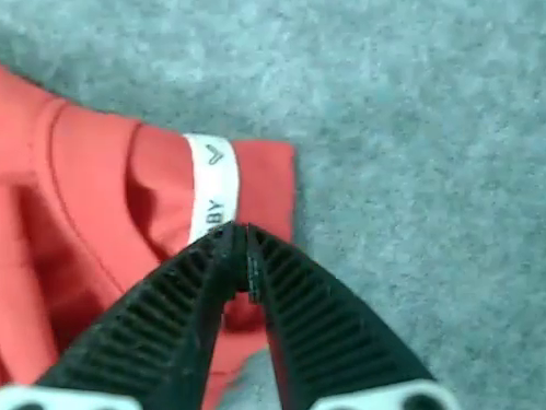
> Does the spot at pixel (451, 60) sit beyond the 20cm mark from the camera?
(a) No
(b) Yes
a
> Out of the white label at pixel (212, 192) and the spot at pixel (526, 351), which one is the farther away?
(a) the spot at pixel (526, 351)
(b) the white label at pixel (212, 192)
a
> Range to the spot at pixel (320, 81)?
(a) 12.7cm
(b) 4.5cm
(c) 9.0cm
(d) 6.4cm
a
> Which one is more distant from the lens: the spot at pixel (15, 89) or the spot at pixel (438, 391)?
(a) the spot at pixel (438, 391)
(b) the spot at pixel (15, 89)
b
